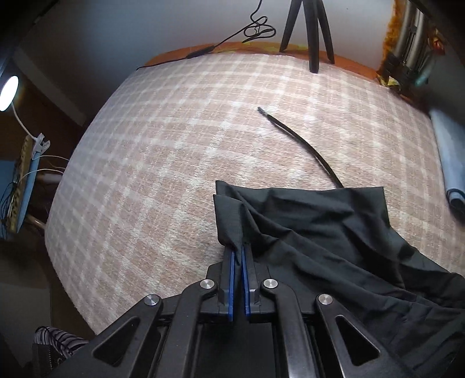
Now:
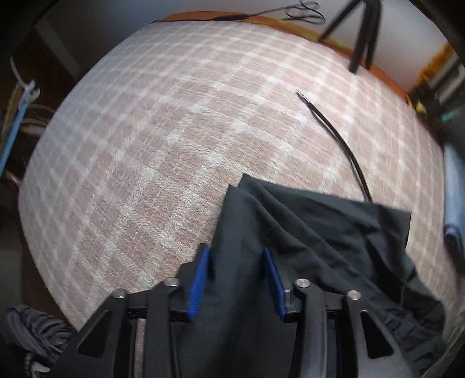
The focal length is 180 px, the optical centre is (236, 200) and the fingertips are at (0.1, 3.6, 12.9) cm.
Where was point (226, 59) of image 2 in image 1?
[198, 95]
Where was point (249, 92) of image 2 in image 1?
[217, 121]
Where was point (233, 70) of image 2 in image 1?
[204, 104]
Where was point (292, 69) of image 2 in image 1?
[254, 89]
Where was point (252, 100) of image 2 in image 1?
[220, 127]
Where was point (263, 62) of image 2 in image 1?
[228, 89]
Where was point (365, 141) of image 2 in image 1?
[331, 134]
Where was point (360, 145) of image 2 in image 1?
[325, 139]
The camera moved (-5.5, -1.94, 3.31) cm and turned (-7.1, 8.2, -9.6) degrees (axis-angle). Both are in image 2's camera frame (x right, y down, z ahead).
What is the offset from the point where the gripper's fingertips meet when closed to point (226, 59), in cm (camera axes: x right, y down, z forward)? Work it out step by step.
In image 1: (198, 95)
Lens distortion: noticeable, but triangulation still works here
Corrected for the turn = (198, 95) rotated by (7.1, -8.2, 9.6) degrees = (188, 50)
Parallax in x = 188 - 226 = -38 px
Pixels from centre = 188 - 236 = -48 px
Depth = (focal length * move right - pixels from centre * move ahead) / parallax = (180 * (-5.5) - (-48) * 3.31) / (-38) = (-990 - (-158.88)) / (-38) = -831.12 / (-38) = 21.9 cm
Right of the camera ≈ -1.6 cm
Down from the camera ≈ -22.4 cm
From the fingertips = (right, down, depth) - fingertips = (-1.6, -22.4, 21.9) - (0.1, 3.6, 12.9) = (-1.7, -26.0, 9.0) cm
Between the fingers? no
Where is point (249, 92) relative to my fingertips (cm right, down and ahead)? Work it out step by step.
In image 1: (217, 121)
Lens distortion: noticeable, but triangulation still works here
Corrected for the turn = (217, 121) rotated by (7.1, -8.2, 9.6) degrees = (205, 86)
Parallax in x = 205 - 249 = -44 px
Pixels from centre = 205 - 236 = -31 px
Depth = (focal length * move right - pixels from centre * move ahead) / parallax = (180 * (-5.5) - (-31) * 3.31) / (-44) = (-990 - (-102.61)) / (-44) = -887.39 / (-44) = 20.2 cm
Right of the camera ≈ 1.7 cm
Down from the camera ≈ -14.0 cm
From the fingertips = (right, down, depth) - fingertips = (1.7, -14.0, 20.2) - (0.1, 3.6, 12.9) = (1.6, -17.6, 7.3) cm
Between the fingers? no
